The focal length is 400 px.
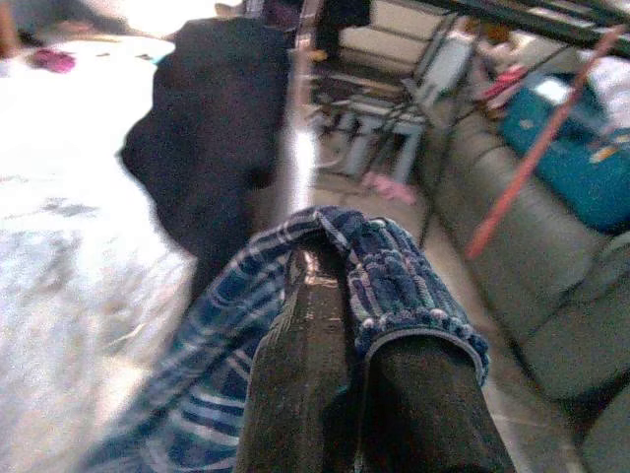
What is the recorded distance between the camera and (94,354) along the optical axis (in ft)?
2.89

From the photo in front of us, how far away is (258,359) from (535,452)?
114.7 centimetres

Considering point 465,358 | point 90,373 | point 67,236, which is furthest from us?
point 67,236

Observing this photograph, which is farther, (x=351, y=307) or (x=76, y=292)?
(x=76, y=292)

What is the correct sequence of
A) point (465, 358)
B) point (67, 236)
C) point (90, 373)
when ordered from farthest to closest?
point (67, 236) > point (90, 373) > point (465, 358)

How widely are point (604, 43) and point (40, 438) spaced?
104.4cm

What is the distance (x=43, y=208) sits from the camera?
1.16 meters

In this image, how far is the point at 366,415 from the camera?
60 mm

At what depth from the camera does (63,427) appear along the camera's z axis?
766mm

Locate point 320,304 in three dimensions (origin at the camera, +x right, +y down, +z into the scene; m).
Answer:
(0.000, 0.011, 0.068)

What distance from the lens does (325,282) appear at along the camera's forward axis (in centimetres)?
7.3

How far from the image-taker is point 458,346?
6.1 cm

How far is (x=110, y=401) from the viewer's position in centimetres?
82.0

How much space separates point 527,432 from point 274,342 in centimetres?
116.6

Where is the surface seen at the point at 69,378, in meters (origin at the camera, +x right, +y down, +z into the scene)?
(-0.516, 0.293, 0.830)

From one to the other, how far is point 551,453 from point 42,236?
4.651 feet

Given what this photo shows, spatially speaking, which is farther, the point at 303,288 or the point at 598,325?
the point at 598,325

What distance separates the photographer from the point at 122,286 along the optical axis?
3.374 feet

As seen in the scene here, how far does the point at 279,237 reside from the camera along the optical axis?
0.10 metres

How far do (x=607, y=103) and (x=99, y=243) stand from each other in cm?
130.0

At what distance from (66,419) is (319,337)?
0.93 m

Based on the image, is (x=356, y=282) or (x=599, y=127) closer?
(x=356, y=282)

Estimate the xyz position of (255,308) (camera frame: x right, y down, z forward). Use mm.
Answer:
(-20, 23, 129)
